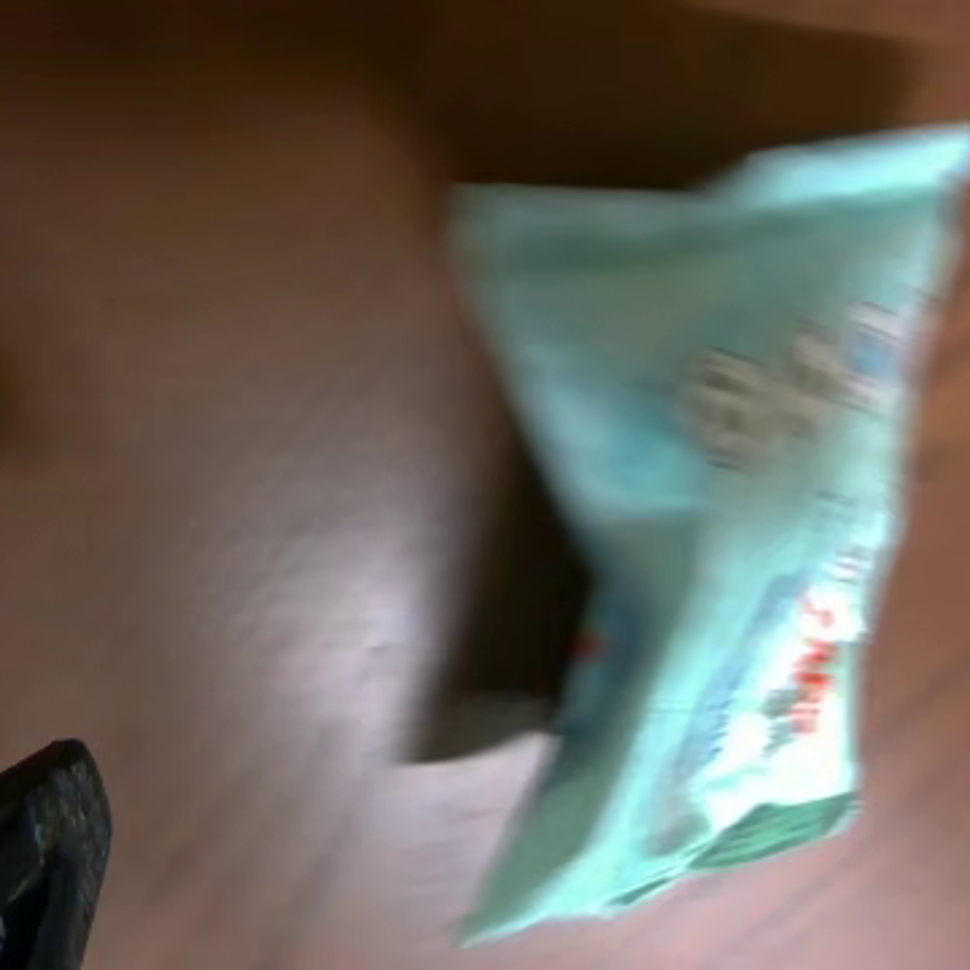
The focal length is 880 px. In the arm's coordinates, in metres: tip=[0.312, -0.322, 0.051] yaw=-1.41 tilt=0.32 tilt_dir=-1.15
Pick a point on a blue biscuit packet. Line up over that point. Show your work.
Blue biscuit packet: pixel (704, 319)
Where the gripper would land: (413, 558)
Gap right in the image ≈ 0.041 m
Gap up in the image ≈ 0.043 m
Image right, in the arm's axes = (cos(yaw), sin(yaw)) = (cos(-1.41), sin(-1.41)) = (0.160, -0.987)
Image up, in the arm's axes = (-sin(yaw), cos(yaw)) = (0.987, 0.160)
Move = gap right × image right + gap up × image up = 0.041 × (0.160, -0.987) + 0.043 × (0.987, 0.160) = (0.049, -0.034) m
New position = tip + move = (0.312, -0.322) + (0.049, -0.034) = (0.361, -0.356) m
Distance to move = √(0.049² + (-0.034)²) = 0.060 m
Lined up to begin with (within 0.02 m)? 0.060 ≥ 0.02, so no
